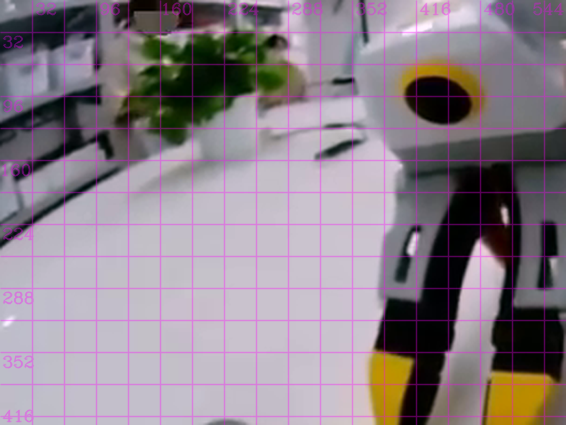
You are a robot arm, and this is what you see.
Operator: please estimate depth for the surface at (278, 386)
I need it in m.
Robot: 0.192 m
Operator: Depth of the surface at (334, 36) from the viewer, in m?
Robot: 4.428 m
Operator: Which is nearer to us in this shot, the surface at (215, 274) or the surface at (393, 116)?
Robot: the surface at (393, 116)
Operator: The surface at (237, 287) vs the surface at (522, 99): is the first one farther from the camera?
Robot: yes
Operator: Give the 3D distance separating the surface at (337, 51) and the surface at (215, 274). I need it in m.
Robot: 4.617 m
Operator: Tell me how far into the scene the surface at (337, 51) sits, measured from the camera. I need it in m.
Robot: 4.461 m
